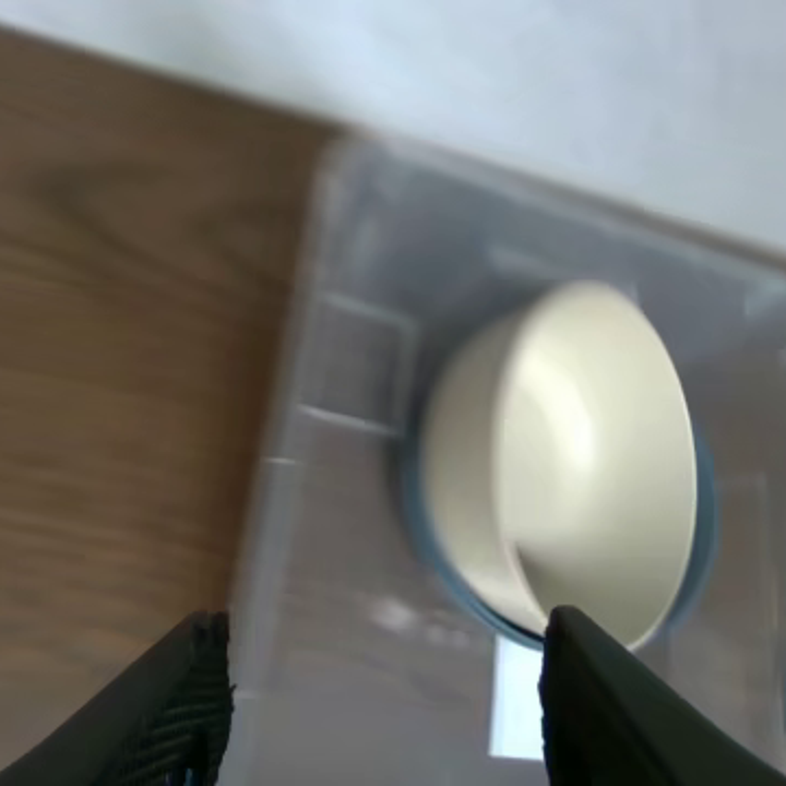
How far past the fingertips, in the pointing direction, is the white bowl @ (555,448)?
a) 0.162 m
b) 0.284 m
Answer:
b
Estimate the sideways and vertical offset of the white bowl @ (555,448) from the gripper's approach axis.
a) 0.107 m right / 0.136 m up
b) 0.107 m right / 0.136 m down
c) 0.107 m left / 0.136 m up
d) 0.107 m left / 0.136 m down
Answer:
b
